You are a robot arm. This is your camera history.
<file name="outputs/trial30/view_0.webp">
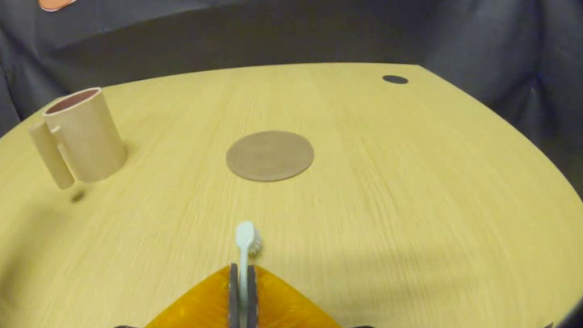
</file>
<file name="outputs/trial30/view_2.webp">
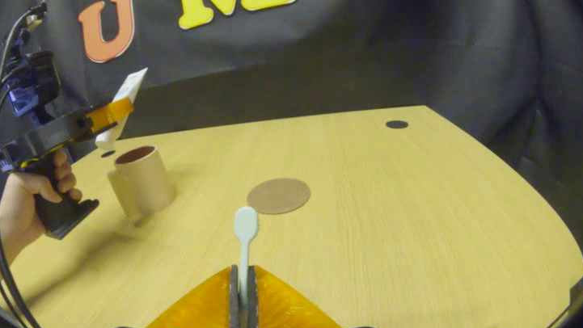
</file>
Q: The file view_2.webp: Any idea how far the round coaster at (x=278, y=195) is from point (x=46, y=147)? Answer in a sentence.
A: The estimated distance from point (x=46, y=147) to the round coaster at (x=278, y=195) is 28.1 centimeters.
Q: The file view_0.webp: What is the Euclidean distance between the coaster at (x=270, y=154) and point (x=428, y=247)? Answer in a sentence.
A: The distance of the coaster at (x=270, y=154) from point (x=428, y=247) is about 17.2 centimeters.
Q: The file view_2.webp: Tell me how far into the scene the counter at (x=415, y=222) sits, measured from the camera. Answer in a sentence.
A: Seen from the camera, the counter at (x=415, y=222) lies at a depth of 26.0 centimeters.
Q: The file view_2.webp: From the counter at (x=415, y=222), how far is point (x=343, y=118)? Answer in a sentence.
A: The actual distance between the counter at (x=415, y=222) and point (x=343, y=118) is close to 40.6 centimeters.
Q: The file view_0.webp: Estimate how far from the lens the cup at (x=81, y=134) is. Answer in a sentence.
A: In camera coordinates, the cup at (x=81, y=134) has a depth of 18.4 centimeters.
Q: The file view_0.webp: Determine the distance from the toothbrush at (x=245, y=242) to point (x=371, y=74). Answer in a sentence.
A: The toothbrush at (x=245, y=242) and point (x=371, y=74) are 45.9 centimeters apart.
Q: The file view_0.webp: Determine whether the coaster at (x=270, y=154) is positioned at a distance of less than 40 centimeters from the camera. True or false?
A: True.
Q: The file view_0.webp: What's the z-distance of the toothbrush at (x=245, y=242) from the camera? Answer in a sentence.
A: The distance from the camera to the toothbrush at (x=245, y=242) is 15.1 centimeters.
